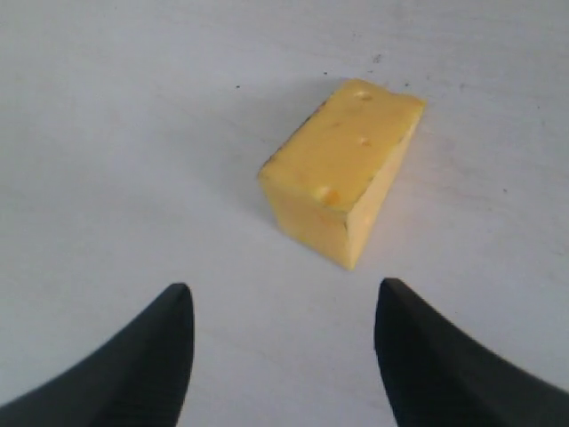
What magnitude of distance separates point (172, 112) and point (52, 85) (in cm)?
8.9

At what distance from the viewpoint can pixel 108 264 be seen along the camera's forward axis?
0.694 ft

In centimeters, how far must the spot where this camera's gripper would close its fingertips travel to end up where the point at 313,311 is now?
5.0

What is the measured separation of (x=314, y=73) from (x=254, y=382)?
0.419 ft

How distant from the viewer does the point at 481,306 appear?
14.5cm

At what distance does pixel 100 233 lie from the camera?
0.713ft

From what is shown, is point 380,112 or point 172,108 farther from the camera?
point 172,108

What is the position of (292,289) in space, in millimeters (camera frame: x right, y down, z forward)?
(4, 36, 172)

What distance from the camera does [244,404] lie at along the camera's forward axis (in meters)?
0.17

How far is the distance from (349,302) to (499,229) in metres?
0.06

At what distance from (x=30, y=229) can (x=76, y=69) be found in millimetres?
91

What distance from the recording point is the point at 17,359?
8.86 inches

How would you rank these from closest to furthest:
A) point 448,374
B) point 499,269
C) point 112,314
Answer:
1. point 448,374
2. point 499,269
3. point 112,314

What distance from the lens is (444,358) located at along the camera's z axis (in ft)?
0.26

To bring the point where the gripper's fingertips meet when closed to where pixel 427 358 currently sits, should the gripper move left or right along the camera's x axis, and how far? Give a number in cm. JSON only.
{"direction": "right", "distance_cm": 2.7}

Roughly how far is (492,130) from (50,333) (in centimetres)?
21.9

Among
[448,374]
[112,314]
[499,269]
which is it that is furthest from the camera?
[112,314]

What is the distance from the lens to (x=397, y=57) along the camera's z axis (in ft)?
0.57

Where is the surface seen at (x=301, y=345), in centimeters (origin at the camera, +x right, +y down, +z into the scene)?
(0.7, 5.6, 16.6)

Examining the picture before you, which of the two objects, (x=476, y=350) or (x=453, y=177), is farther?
(x=453, y=177)

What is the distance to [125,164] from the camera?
219mm

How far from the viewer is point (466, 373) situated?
0.07m

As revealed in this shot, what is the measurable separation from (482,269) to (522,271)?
0.01 metres

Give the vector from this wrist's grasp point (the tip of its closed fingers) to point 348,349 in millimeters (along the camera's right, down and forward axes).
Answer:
(24, 23, 39)

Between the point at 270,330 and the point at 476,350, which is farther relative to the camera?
the point at 270,330

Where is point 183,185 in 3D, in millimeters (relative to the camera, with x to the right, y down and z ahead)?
(-46, -5, 203)

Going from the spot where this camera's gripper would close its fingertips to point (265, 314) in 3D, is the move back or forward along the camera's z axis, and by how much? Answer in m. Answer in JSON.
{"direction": "forward", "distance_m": 0.054}
